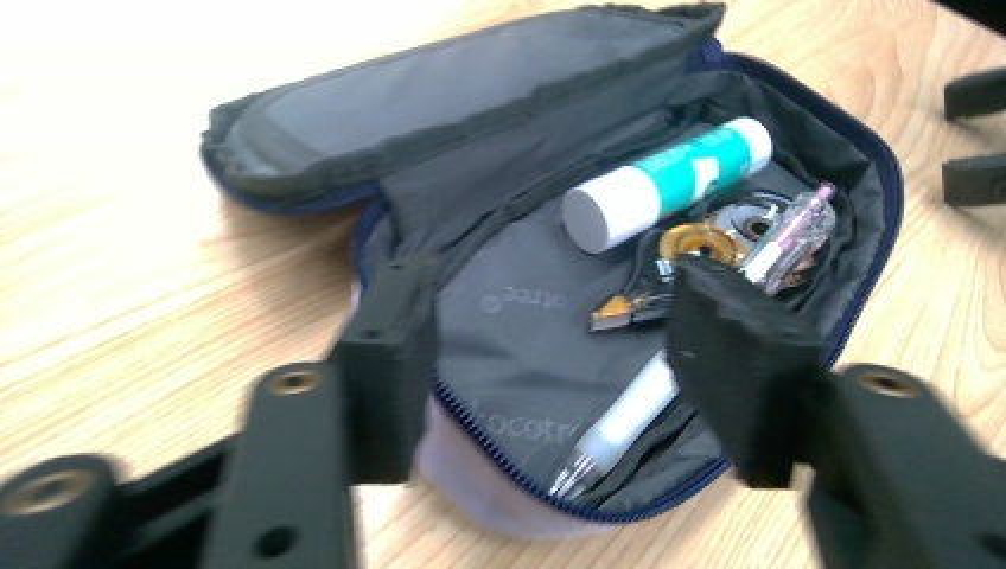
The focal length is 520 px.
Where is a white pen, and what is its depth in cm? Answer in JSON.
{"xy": [618, 427], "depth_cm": 14.0}
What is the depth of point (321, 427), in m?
0.062
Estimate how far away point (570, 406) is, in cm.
14.9
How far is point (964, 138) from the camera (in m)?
0.296
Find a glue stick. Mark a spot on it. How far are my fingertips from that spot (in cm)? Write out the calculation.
Where the fingertips would meet: pixel (549, 293), depth ≈ 11.2 cm
Glue stick: pixel (665, 181), depth ≈ 19.1 cm
Ahead = object depth − fingertip depth = 19.1 − 11.2 = 7.9 cm
Right of the fingertips ≈ 5.0 cm
Down from the fingertips ≈ -4.0 cm
Total distance = √(ahead² + right² + down²) = √(7.9² + 5.0² + (-4.0)²) = 10.2 cm
